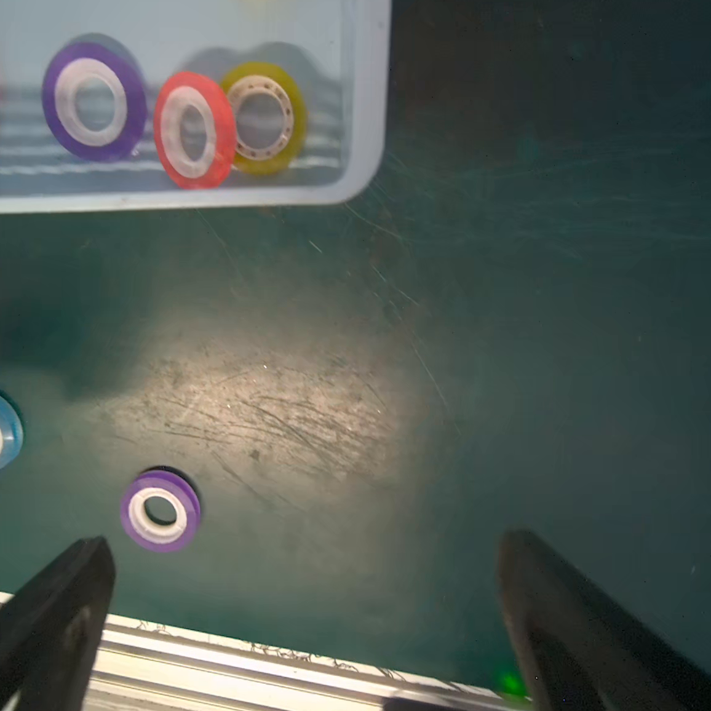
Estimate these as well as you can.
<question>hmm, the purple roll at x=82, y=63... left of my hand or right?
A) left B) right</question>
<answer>A) left</answer>
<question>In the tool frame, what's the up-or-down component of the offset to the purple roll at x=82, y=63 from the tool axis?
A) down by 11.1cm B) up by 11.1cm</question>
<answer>B) up by 11.1cm</answer>
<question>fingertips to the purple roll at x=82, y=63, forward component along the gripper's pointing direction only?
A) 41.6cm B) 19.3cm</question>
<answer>B) 19.3cm</answer>
